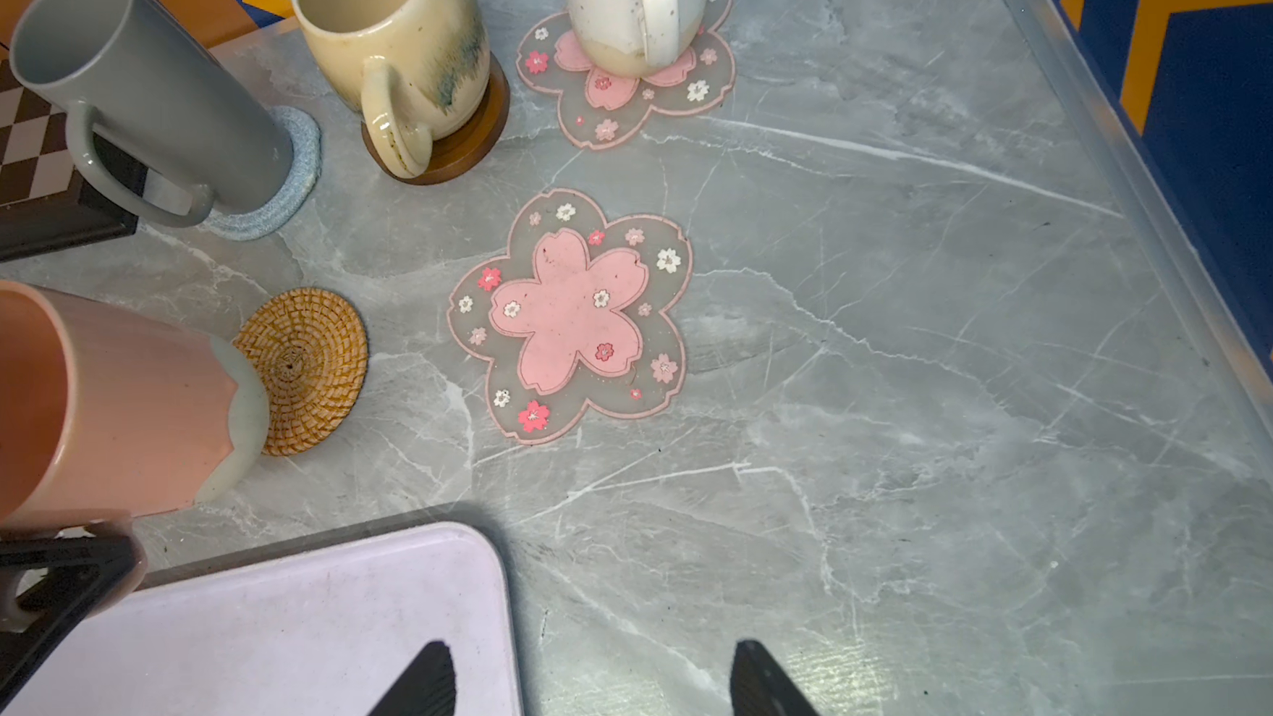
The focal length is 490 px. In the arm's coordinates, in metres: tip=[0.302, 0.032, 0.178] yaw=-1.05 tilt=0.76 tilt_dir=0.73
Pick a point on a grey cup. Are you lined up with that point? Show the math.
Grey cup: at (113, 67)
Where the gripper would land, going straight down: (658, 588)
Offset right in the picture ≈ -0.270 m
Offset up in the picture ≈ 0.243 m
Picture right, in the arm's axes = (cos(yaw), sin(yaw)) = (cos(-1.05), sin(-1.05)) = (0.498, -0.867)
Picture up, in the arm's axes = (-sin(yaw), cos(yaw)) = (0.867, 0.498)
Move = offset right × picture right + offset up × picture up = -0.270 × (0.498, -0.867) + 0.243 × (0.867, 0.498) = (0.076, 0.355) m
Goal = tip + move = (0.302, 0.032) + (0.076, 0.355) = (0.378, 0.387) m
Length of the move = √(0.076² + 0.355²) = 0.363 m
Lined up (within 0.02 m)? 0.363 ≥ 0.02, so no
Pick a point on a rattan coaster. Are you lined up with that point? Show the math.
Rattan coaster: at (301, 339)
Where the gripper would land, going straight down: (658, 588)
Offset right in the picture ≈ -0.233 m
Offset up in the picture ≈ 0.141 m
Picture right, in the arm's axes = (cos(yaw), sin(yaw)) = (cos(-1.05), sin(-1.05)) = (0.498, -0.867)
Picture up, in the arm's axes = (-sin(yaw), cos(yaw)) = (0.867, 0.498)
Move = offset right × picture right + offset up × picture up = -0.233 × (0.498, -0.867) + 0.141 × (0.867, 0.498) = (0.006, 0.272) m
Goal = tip + move = (0.302, 0.032) + (0.006, 0.272) = (0.308, 0.304) m
Length of the move = √(0.006² + 0.272²) = 0.272 m
Lined up (within 0.02 m)? 0.272 ≥ 0.02, so no
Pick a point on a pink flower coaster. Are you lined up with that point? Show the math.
Pink flower coaster: at (557, 308)
Where the gripper would land, going straight down: (658, 588)
Offset right in the picture ≈ -0.056 m
Offset up in the picture ≈ 0.149 m
Picture right, in the arm's axes = (cos(yaw), sin(yaw)) = (cos(-1.05), sin(-1.05)) = (0.498, -0.867)
Picture up, in the arm's axes = (-sin(yaw), cos(yaw)) = (0.867, 0.498)
Move = offset right × picture right + offset up × picture up = -0.056 × (0.498, -0.867) + 0.149 × (0.867, 0.498) = (0.101, 0.123) m
Goal = tip + move = (0.302, 0.032) + (0.101, 0.123) = (0.403, 0.155) m
Length of the move = √(0.101² + 0.123²) = 0.159 m
Lined up (within 0.02 m)? 0.159 ≥ 0.02, so no
